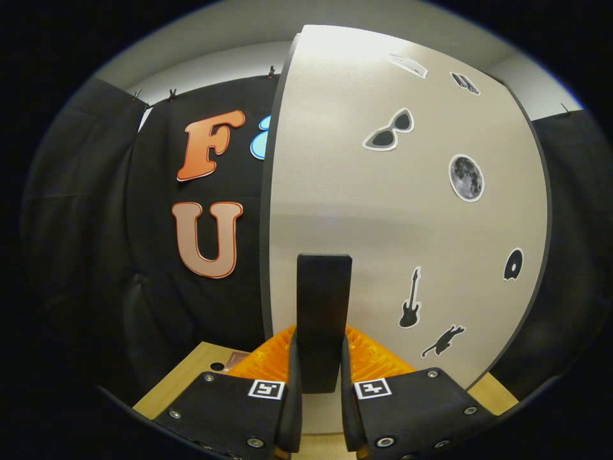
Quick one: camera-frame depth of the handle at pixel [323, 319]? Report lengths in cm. Close to 11.5 centimetres.
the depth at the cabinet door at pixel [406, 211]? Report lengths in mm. 145 millimetres or so.
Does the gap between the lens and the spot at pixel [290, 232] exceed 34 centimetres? no
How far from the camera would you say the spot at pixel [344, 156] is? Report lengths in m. About 0.148 metres from the camera.
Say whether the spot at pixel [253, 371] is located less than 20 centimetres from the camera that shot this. yes
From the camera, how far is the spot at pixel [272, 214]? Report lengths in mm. Depth: 158 millimetres.
